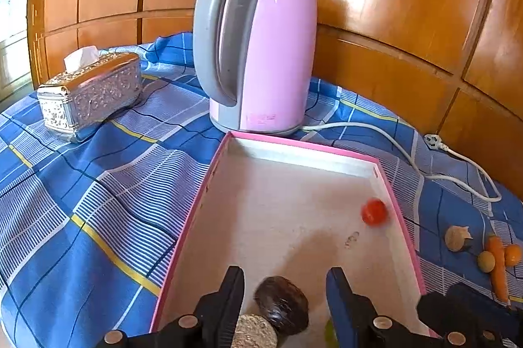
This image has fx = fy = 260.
Jaw opening for the red tomato in centimetres? No need to be exact. Format: JSON
Answer: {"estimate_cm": 3}
